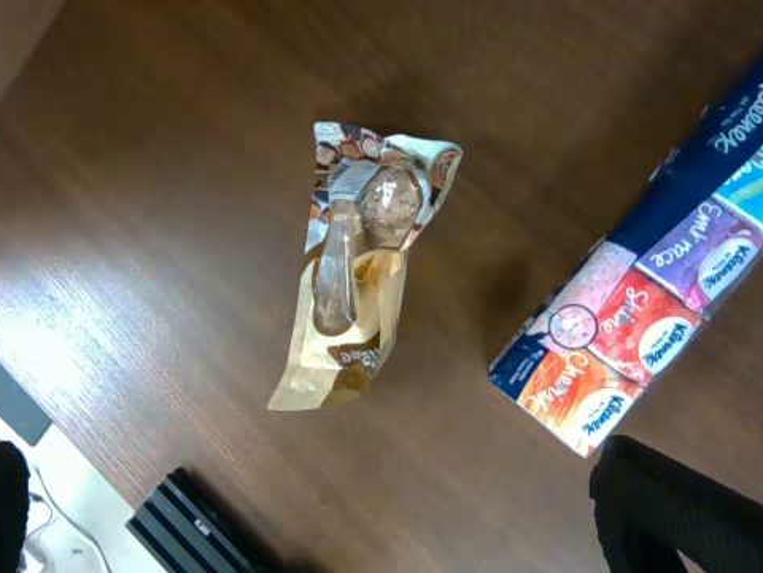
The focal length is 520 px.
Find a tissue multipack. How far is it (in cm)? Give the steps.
Pixel: (685, 253)
Edges: (644, 192), (743, 279)
Size in the image = √((743 - 644)² + (279 - 192)²) = 132 px
Physical size ≈ 7.3 cm
Depth = focal length × physical size / size in the image = 520 × 7.3 / 132 = 28.8 cm
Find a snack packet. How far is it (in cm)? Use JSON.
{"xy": [358, 272], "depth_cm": 35.0}
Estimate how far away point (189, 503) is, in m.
0.411
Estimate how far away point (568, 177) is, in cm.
36.4
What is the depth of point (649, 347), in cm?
30.0
